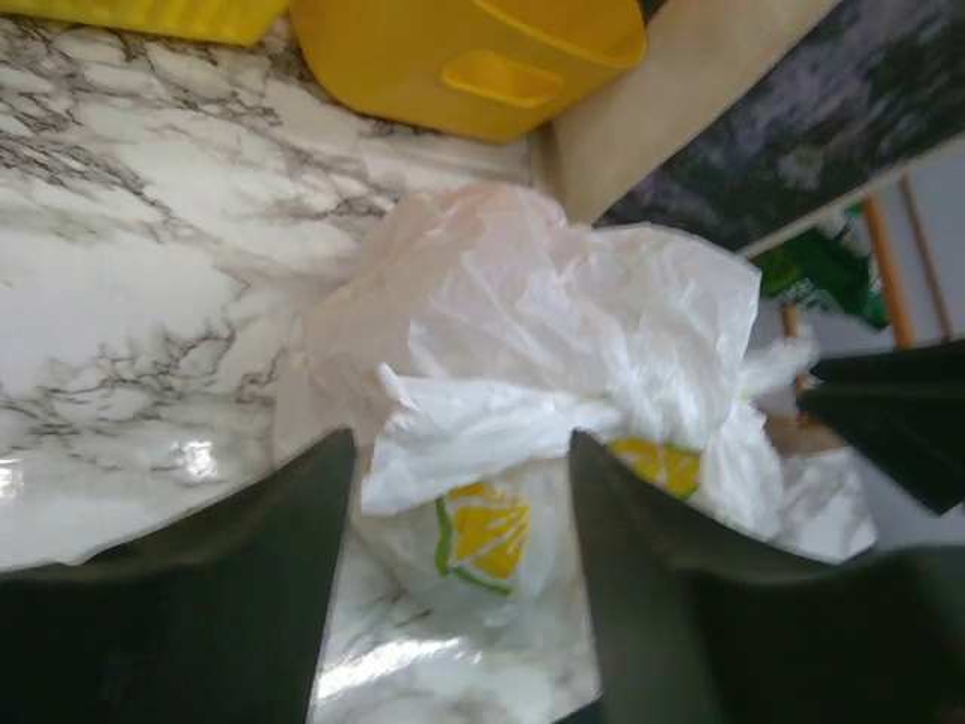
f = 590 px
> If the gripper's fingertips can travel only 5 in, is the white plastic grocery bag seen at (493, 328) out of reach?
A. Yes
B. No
B
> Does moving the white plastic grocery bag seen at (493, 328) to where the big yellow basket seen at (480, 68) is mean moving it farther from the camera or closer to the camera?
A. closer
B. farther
B
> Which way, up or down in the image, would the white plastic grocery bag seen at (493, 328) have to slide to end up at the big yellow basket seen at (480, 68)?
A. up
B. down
A
